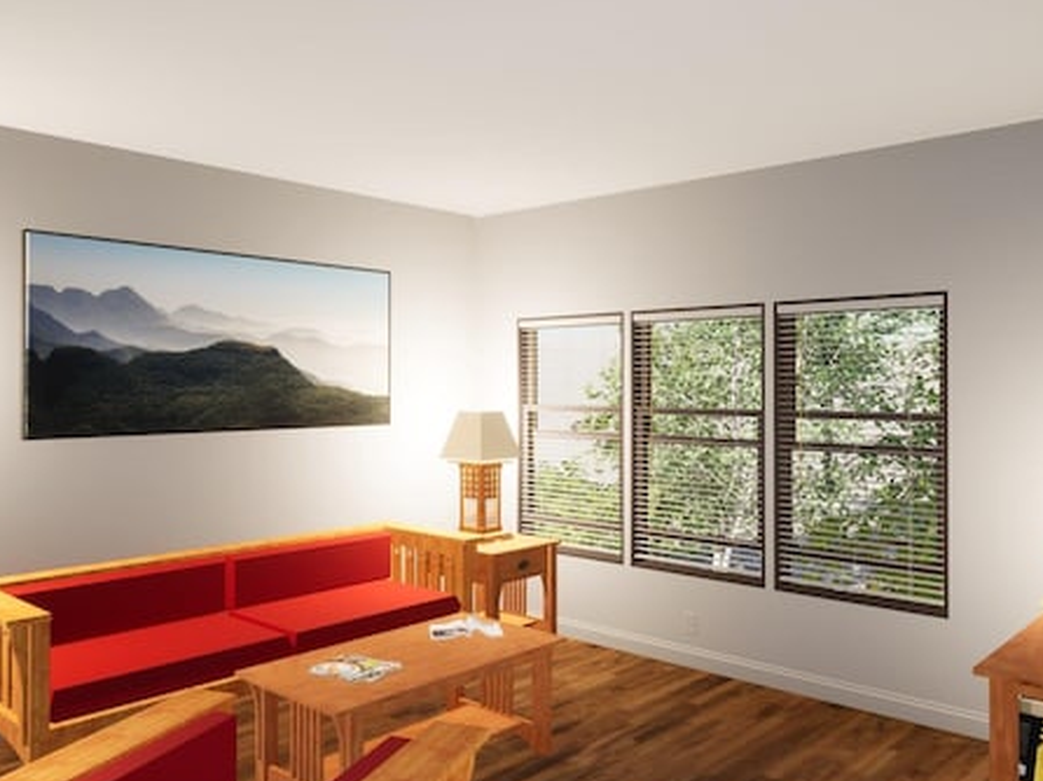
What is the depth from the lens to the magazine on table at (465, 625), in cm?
410.5
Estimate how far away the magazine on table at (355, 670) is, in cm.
355.9
